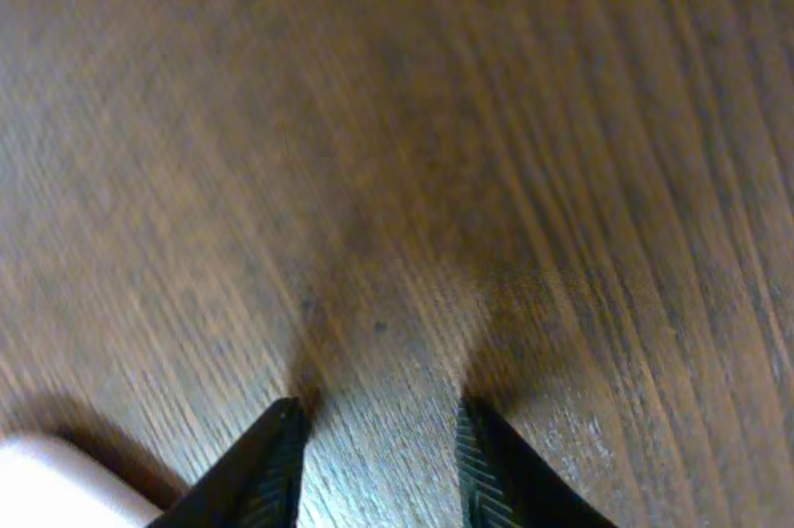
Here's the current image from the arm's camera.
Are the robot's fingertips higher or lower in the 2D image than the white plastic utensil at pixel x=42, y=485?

The robot's fingertips are higher in the 2D image.

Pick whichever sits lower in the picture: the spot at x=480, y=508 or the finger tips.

The spot at x=480, y=508 is lower in the picture.

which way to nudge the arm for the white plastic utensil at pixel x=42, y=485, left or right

The white plastic utensil at pixel x=42, y=485 is positioned to the gripper's left.

